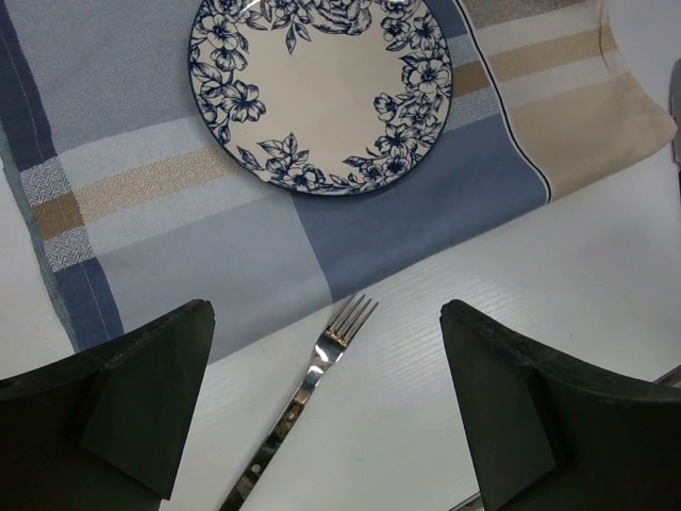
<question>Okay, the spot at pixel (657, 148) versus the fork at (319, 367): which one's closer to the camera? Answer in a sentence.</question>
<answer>Between the spot at pixel (657, 148) and the fork at (319, 367), the one that comes first in depth is the fork at (319, 367).</answer>
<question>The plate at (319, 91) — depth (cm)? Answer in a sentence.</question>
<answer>The camera is separated from the plate at (319, 91) by 34.8cm.</answer>
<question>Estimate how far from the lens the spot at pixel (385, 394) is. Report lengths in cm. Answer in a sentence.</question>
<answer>Looking through the camera, the spot at pixel (385, 394) is about 34.5cm away.</answer>
